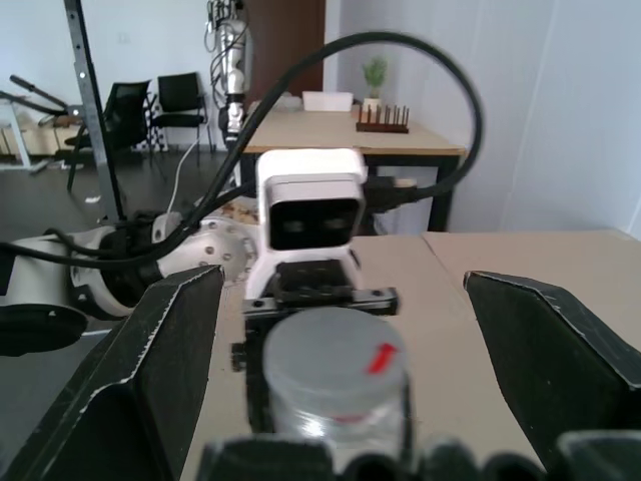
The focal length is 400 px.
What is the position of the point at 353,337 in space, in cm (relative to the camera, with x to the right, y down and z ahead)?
(1.3, 3.4, 13.8)

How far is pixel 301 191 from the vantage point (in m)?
0.165

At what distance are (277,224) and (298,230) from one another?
0.010 metres

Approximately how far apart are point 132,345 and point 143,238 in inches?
8.75

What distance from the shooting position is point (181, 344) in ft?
0.239

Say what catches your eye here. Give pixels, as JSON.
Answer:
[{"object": "desk", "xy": [340, 130]}]

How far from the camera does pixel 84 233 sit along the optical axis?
0.277 meters

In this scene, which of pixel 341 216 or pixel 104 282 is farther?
pixel 104 282

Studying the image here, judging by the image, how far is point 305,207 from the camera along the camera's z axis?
167mm

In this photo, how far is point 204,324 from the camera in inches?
3.47

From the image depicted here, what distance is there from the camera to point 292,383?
121mm

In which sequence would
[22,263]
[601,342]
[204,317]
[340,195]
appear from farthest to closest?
1. [22,263]
2. [340,195]
3. [204,317]
4. [601,342]

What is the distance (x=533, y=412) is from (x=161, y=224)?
0.242 m

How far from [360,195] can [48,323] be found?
22.9cm

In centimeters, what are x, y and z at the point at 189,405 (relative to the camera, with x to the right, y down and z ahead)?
(-2.4, 3.2, 7.6)

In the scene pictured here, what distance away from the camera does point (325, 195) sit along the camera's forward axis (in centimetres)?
16.4

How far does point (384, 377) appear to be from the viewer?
12.3cm

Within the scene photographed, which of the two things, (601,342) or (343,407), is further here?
(343,407)
